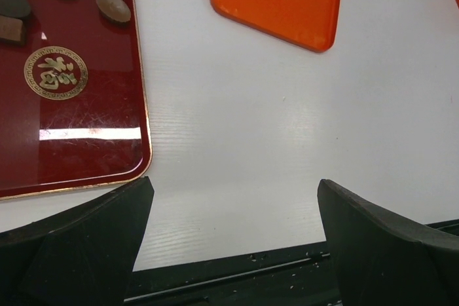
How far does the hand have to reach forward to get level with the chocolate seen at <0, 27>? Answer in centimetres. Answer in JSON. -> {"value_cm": 16.6}
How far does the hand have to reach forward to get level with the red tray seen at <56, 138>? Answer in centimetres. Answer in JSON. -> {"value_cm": 10.3}
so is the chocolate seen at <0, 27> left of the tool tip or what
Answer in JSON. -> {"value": true}
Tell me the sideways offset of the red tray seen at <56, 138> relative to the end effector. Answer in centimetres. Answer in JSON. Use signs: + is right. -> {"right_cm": -18.4}
